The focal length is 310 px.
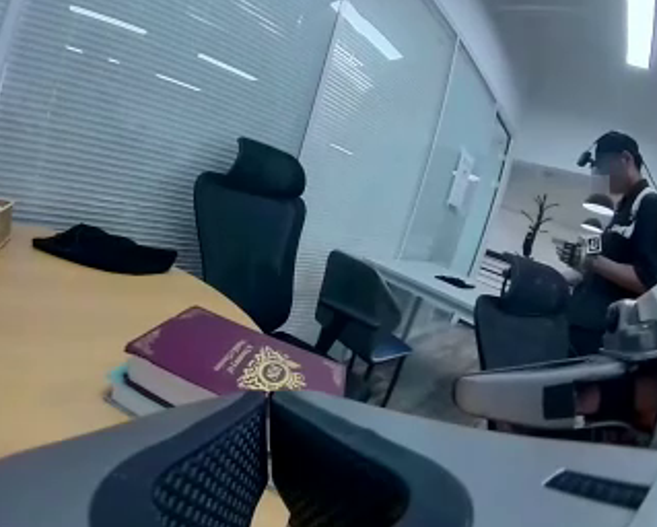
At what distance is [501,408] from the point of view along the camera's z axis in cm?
15.5

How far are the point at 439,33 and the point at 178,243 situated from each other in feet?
6.55

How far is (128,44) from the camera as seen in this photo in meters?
0.63

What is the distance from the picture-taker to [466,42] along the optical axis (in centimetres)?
194.3

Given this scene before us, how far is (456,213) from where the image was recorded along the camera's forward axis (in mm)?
2690

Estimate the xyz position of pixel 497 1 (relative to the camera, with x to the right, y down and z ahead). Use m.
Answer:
(1.557, -2.161, 2.065)

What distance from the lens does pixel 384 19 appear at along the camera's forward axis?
1.30 metres

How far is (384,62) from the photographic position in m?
1.39

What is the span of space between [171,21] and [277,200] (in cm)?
68.0

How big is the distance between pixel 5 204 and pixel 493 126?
3581 mm

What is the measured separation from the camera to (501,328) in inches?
30.15

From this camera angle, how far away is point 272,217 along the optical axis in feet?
3.49

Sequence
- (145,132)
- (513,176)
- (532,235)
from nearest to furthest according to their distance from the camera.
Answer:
(145,132) → (532,235) → (513,176)

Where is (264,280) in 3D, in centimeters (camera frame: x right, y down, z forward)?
(-21.9, 6.3, 106.1)

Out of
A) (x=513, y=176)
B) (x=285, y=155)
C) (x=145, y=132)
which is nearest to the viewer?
(x=145, y=132)

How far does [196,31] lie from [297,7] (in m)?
0.44

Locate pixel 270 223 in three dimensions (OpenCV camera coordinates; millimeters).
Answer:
(-197, -140, 1057)

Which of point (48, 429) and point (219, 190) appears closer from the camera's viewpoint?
point (48, 429)

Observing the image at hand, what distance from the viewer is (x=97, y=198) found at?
72.8 cm

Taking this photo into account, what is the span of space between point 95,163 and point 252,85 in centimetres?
58.8

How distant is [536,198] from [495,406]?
4200mm

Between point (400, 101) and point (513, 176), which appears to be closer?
point (400, 101)
